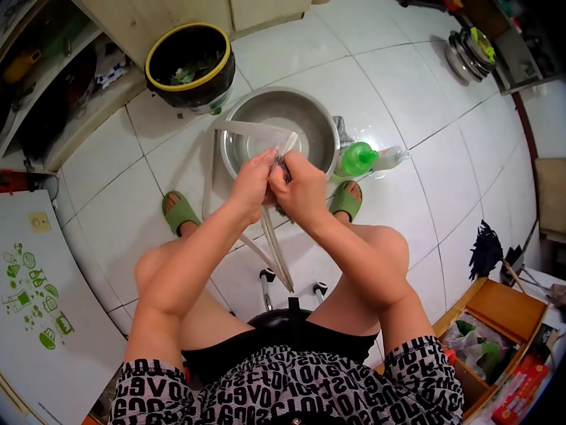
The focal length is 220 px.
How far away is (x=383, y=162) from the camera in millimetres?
642

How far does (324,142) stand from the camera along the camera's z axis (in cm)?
74.6

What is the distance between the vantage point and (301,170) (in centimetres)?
29.8

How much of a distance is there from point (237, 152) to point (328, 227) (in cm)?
51.8

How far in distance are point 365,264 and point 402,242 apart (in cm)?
13.1

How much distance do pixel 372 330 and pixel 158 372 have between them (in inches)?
15.85

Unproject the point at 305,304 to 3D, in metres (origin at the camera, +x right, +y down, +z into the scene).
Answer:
(0.096, 0.372, 0.828)

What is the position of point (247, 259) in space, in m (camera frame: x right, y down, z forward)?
(-0.128, 0.174, 0.788)

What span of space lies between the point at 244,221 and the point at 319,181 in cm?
12.2

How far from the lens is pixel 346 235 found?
1.070 feet

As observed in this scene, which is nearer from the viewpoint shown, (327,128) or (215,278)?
(327,128)

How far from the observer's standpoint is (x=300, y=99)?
0.652 meters

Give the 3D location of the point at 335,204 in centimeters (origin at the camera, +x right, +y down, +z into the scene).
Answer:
(19.2, -3.0, 78.7)

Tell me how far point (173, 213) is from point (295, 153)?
594 millimetres

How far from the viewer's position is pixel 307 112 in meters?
0.701

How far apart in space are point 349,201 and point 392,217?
26.1 cm

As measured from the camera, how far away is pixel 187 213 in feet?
2.391

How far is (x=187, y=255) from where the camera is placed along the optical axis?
286mm

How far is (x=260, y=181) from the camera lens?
1.012 ft
